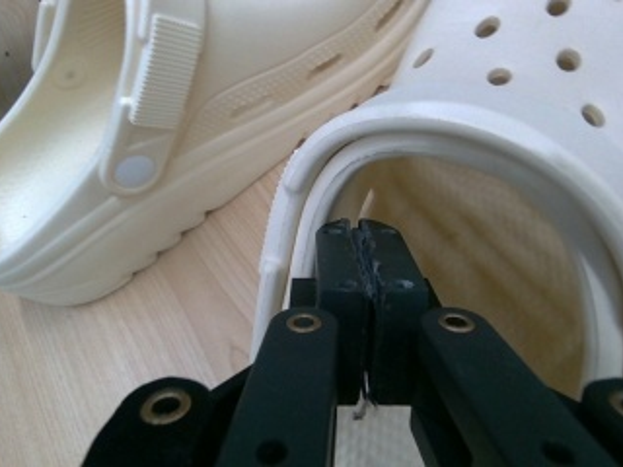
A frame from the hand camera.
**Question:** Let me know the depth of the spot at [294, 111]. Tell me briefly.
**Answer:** Approximately 7.5 in.

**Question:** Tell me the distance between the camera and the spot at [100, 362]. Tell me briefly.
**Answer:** Approximately 7.9 in.

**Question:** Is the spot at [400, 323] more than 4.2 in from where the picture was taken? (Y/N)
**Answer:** N

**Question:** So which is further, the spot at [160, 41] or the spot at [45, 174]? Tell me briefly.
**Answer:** Looks like the spot at [45, 174].

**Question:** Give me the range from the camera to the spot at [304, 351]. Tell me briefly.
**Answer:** It's roughly 2.6 in from the lens.

